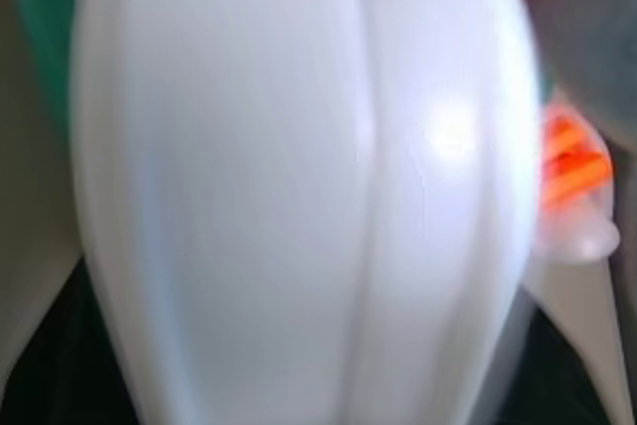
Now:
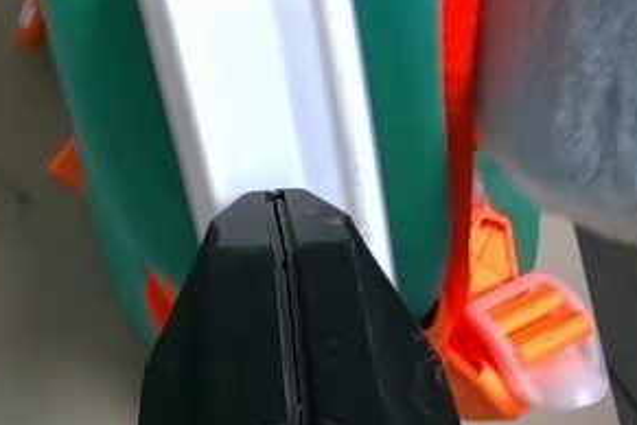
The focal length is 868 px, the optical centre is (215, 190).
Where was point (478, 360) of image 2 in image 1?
hidden
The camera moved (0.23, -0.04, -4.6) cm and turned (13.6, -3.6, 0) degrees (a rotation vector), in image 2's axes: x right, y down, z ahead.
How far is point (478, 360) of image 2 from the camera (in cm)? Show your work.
Match in image 1: hidden, so can't triangulate
Depth by eye ≈ 24.1 cm
